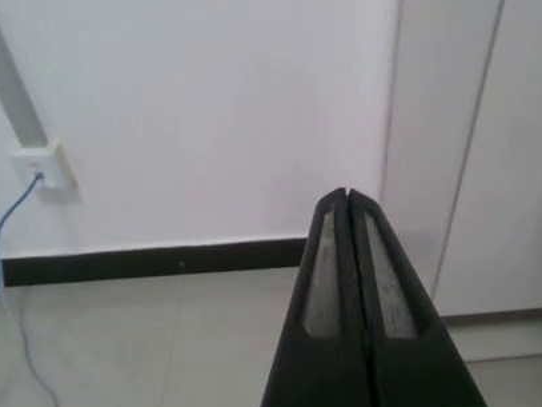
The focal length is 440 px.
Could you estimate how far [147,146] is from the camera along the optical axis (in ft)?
1.973

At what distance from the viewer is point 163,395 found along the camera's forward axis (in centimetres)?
57.6

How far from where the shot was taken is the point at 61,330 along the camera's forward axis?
0.659m

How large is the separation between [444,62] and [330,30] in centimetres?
17.6

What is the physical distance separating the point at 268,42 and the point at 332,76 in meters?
0.091

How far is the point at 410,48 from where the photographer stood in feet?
1.582

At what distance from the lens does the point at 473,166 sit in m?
0.383

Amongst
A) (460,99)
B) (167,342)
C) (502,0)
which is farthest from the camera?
(167,342)

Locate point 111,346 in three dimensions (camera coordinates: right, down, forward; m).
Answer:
(-0.229, 0.205, 0.636)

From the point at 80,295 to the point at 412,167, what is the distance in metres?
0.539

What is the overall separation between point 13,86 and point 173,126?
0.605 feet

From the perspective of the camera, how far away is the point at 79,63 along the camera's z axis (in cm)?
54.2

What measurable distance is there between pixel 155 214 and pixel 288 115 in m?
0.247

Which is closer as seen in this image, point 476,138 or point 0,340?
point 476,138

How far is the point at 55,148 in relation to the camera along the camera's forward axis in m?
0.584

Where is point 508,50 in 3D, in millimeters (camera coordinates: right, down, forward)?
(182, -118, 322)

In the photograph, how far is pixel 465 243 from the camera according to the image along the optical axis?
0.441 m

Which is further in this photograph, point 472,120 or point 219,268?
point 219,268

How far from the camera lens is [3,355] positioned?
0.636 m

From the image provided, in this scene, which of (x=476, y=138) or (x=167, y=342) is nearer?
(x=476, y=138)

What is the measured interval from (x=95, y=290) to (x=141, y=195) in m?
0.187

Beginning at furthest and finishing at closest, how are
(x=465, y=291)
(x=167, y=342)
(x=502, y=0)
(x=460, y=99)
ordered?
(x=167, y=342) > (x=465, y=291) > (x=460, y=99) > (x=502, y=0)

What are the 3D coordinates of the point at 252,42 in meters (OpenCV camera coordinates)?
(-0.022, -0.194, 0.534)
